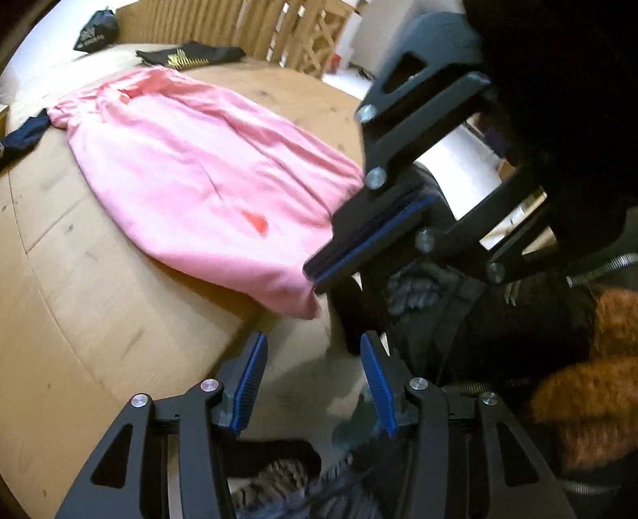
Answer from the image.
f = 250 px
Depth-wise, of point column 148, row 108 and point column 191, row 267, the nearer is point column 191, row 267.
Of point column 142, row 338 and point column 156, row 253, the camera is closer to point column 142, row 338.
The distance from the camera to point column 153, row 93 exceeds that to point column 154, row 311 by 13.2 centimeters.
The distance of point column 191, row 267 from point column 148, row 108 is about 28.0 centimeters.
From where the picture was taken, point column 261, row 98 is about 35.3 centimeters away.
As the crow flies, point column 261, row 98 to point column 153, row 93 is 19.0 centimeters.
